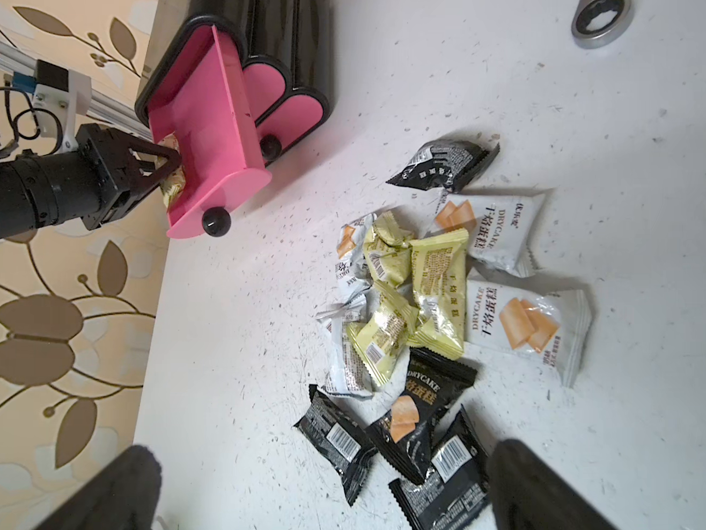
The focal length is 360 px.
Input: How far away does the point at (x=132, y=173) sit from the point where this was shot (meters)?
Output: The point at (x=132, y=173) sits about 0.338 m away.
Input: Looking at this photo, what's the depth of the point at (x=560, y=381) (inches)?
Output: Maybe 9.2 in.
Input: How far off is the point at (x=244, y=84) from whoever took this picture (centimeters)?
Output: Maybe 35.9 cm.
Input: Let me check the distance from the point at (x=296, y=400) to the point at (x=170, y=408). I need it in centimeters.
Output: Looks like 30.9 cm.
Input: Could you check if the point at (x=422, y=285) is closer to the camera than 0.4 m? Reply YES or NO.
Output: YES
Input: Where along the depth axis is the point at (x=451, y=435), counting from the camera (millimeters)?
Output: Somewhere near 254 mm.
